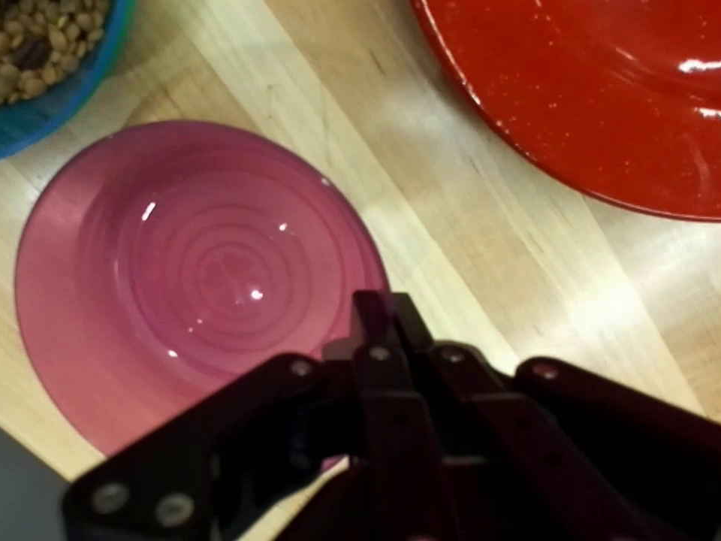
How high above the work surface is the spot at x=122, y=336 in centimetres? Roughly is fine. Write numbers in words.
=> Three centimetres.
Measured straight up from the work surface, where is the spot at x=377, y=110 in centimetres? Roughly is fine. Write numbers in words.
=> Zero centimetres.
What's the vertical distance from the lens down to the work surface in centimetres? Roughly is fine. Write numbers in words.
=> Nineteen centimetres.
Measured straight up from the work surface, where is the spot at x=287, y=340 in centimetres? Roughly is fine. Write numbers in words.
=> Three centimetres.
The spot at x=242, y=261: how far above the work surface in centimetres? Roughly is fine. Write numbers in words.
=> Two centimetres.
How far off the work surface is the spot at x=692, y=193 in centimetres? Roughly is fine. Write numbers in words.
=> Two centimetres.
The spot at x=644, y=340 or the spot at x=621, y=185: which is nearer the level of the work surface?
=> The spot at x=644, y=340.
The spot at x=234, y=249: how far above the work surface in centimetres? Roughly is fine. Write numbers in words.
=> Two centimetres.
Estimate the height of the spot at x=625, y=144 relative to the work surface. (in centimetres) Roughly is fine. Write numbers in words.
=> Two centimetres.
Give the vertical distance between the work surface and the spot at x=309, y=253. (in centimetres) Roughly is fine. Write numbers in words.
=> Two centimetres.
